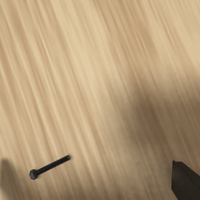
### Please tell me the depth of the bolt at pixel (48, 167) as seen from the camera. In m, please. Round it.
0.09 m.

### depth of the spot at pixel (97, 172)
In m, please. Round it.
0.10 m.

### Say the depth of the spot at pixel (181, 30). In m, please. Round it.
0.10 m.

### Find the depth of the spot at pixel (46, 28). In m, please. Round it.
0.10 m.

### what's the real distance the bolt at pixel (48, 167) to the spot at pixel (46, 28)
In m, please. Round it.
0.08 m.

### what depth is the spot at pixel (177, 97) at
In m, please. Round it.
0.09 m.

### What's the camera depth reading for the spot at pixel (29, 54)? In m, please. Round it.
0.10 m.

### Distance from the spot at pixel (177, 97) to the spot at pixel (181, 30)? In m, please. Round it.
0.04 m.

